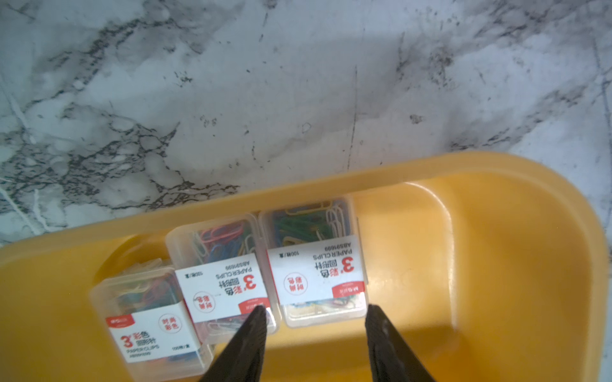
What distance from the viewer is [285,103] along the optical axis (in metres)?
0.117

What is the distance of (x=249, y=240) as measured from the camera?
0.375ft

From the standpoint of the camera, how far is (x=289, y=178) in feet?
0.417

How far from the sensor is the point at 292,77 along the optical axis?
113mm

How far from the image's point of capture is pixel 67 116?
122 mm

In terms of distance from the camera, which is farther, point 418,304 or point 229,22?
point 418,304

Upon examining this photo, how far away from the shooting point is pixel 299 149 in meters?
0.122

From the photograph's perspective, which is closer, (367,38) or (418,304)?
(367,38)

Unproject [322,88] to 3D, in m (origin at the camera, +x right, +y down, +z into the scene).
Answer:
(0.005, -0.053, 0.114)

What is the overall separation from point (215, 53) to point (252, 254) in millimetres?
101

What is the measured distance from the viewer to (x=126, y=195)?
0.432ft

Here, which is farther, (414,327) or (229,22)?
(414,327)

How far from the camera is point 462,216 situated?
0.122m

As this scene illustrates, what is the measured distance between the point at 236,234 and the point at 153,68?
0.311 ft

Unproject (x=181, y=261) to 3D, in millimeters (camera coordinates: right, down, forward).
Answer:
(-71, 34, 116)

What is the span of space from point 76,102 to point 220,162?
84 mm

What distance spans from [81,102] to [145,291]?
0.346 ft

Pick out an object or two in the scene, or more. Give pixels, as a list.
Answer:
- storage box (496, 258)
